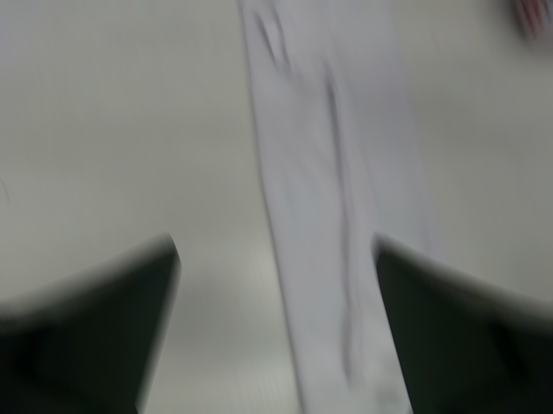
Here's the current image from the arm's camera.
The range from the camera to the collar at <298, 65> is 38.1 cm.
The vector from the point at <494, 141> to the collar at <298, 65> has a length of 24.8 cm.
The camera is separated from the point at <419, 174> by 37.1 cm.
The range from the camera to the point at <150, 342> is 12.1 cm.
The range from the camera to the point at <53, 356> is 7.0 cm.
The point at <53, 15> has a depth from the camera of 37.2 cm.
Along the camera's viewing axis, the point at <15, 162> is 33.5 cm out.
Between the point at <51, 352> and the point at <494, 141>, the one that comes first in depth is the point at <51, 352>.
